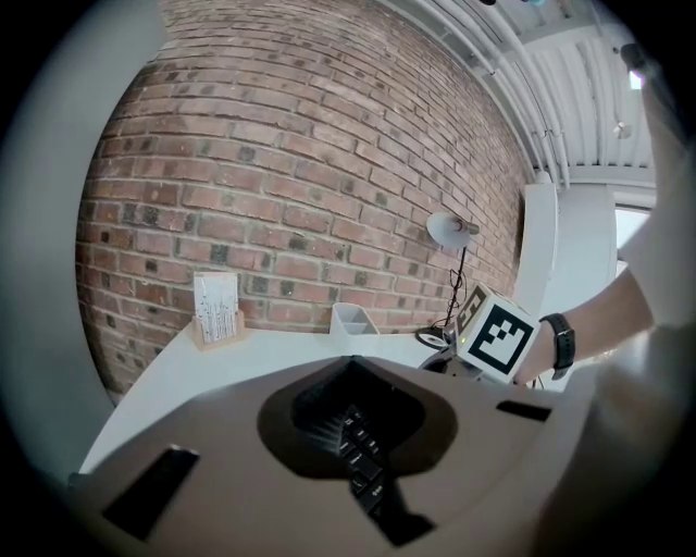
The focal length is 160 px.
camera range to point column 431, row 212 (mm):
520
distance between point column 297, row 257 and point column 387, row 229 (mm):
268
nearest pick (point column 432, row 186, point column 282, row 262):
point column 282, row 262
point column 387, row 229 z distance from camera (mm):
463
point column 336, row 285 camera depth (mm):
435
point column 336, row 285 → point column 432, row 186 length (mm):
481
